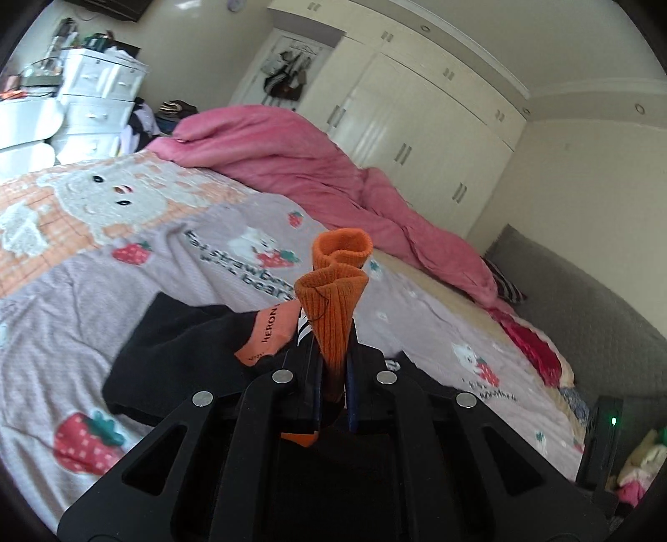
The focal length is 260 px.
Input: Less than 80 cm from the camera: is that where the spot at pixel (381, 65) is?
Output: no
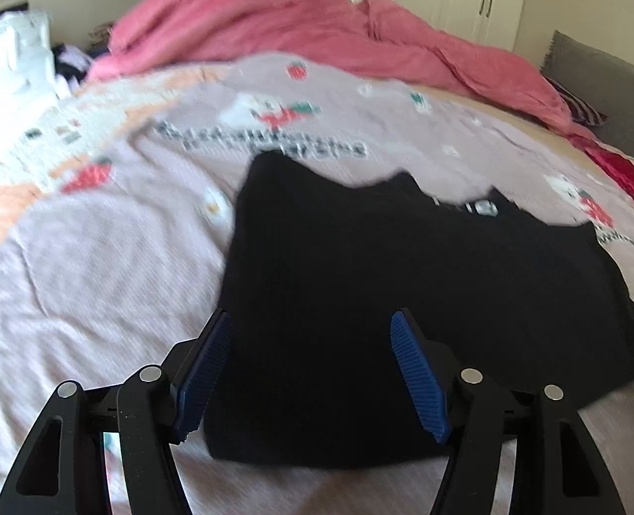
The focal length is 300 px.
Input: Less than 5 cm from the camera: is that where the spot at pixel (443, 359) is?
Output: no
